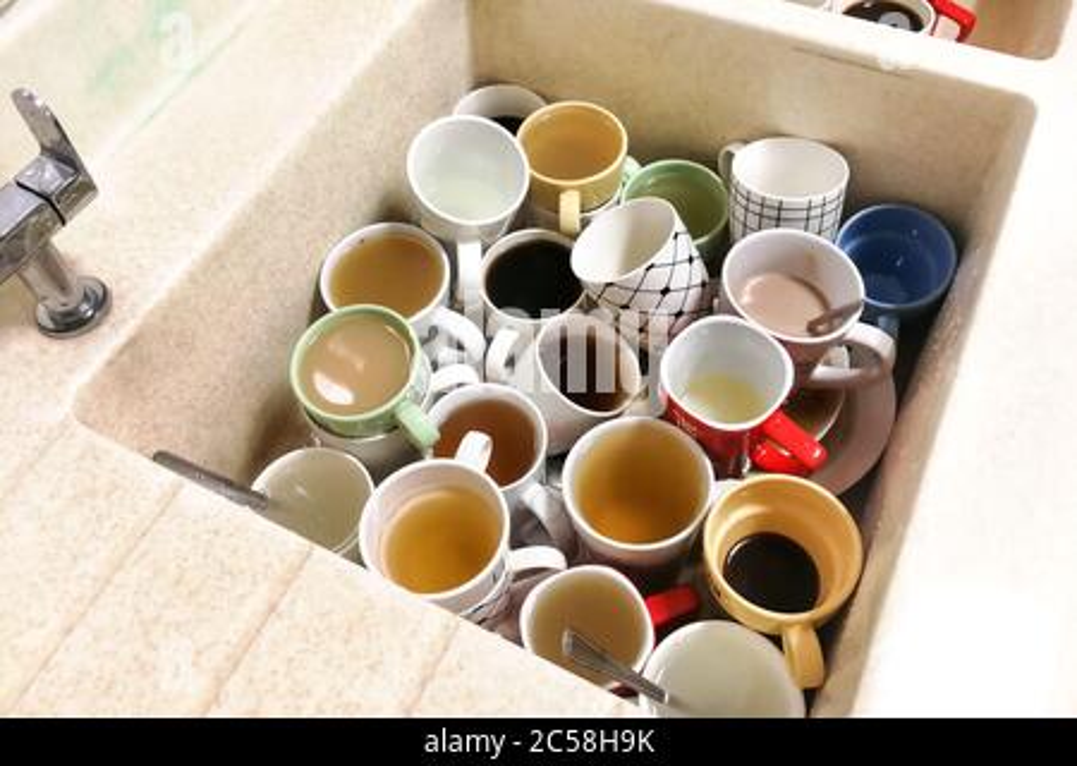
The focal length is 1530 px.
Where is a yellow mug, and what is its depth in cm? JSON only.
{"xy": [802, 530], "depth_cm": 89.4}
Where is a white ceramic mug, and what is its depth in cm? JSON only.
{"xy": [494, 501], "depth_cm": 88.8}
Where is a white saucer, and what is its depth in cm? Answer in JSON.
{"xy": [858, 434], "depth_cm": 95.6}
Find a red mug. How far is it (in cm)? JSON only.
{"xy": [740, 374], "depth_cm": 94.1}
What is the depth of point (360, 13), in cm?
98.1
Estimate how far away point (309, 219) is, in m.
0.953
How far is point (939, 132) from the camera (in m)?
0.953
